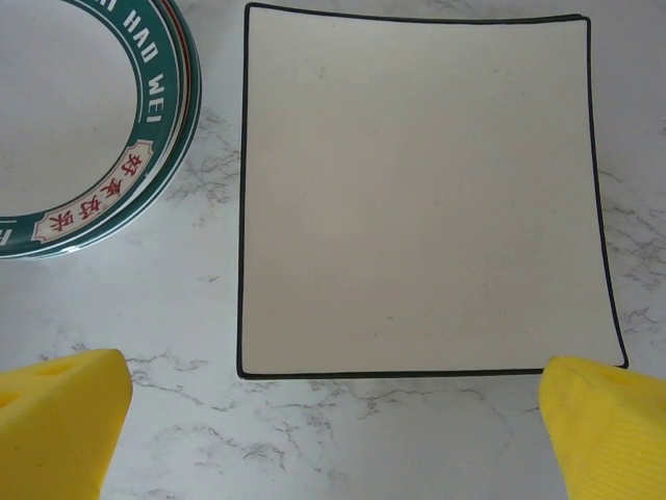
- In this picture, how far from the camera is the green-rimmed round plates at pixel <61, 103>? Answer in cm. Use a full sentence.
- The camera is separated from the green-rimmed round plates at pixel <61, 103> by 23.2 cm.
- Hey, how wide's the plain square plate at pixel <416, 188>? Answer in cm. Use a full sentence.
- The true width of the plain square plate at pixel <416, 188> is 23.1 cm.
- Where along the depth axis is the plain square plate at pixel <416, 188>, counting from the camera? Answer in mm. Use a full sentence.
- The distance from the camera to the plain square plate at pixel <416, 188> is 267 mm.
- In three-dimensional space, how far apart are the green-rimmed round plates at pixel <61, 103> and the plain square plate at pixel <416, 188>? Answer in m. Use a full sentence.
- The straight-line distance between the green-rimmed round plates at pixel <61, 103> and the plain square plate at pixel <416, 188> is 0.218 m.
